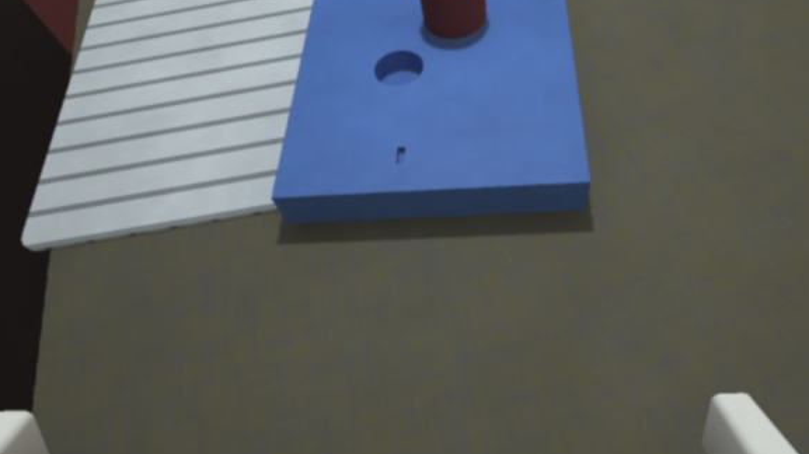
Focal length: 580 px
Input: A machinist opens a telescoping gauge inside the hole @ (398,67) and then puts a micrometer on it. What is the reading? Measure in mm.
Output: Around 34 mm.
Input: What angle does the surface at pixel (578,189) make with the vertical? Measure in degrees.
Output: Around 1°.
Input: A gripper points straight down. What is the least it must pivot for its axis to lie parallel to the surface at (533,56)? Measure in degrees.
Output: Around 90°.
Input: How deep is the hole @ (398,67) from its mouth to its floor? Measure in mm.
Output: Around 15 mm.
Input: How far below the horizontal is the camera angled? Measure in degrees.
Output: Around 57°.
